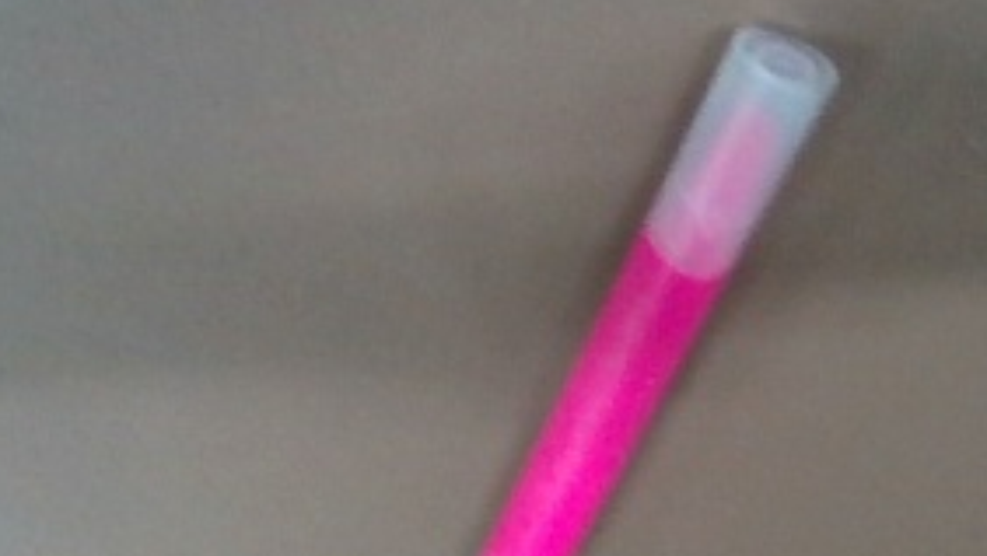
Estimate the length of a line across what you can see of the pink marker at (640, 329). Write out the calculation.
Real span ≈ 1.6 cm
Edges: (600, 309), (688, 353)
Apparent span = √((688 − 600)² + (353 − 309)²) = 98 px
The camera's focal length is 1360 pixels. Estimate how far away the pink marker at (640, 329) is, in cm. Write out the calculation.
Depth = focal length × real span ÷ apparent span = 1360 × 1.6 ÷ 98 = 22.2 cm
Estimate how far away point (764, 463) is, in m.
0.243
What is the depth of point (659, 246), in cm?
20.9
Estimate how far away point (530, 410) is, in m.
0.247
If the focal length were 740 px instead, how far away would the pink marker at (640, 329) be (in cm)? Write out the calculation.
Depth = focal length × real span ÷ apparent span = 740 × 1.6 ÷ 98 = 12.1 cm
